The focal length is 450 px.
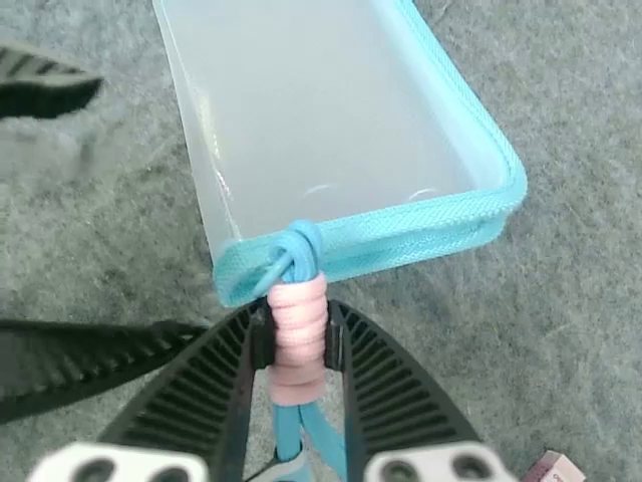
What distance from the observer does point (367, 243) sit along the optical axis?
157 mm

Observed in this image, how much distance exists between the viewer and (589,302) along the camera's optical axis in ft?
0.843

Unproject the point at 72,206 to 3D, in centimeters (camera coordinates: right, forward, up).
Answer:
(-12.8, 22.5, 1.7)

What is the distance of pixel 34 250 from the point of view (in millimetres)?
220

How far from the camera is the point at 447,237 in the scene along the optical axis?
174 millimetres

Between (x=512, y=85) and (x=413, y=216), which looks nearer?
(x=413, y=216)

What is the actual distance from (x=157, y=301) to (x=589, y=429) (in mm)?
237

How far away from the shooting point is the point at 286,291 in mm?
114

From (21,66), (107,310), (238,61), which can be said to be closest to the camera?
(21,66)

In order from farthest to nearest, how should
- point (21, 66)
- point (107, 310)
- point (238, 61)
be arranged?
point (238, 61) > point (107, 310) > point (21, 66)

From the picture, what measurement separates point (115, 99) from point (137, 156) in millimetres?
32

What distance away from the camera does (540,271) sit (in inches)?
10.07

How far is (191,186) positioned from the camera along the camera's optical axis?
235mm

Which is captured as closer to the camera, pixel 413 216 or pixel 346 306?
pixel 346 306

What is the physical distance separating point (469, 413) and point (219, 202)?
0.562ft

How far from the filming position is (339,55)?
0.844 feet

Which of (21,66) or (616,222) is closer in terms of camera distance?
(21,66)

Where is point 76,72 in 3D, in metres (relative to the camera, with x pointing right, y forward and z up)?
(-0.060, 0.107, 0.040)

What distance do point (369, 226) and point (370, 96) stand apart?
126mm

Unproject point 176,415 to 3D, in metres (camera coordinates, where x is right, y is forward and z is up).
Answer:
(-0.028, 0.083, -0.032)

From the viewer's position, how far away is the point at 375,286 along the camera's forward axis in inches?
9.49

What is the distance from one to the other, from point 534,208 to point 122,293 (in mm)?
227
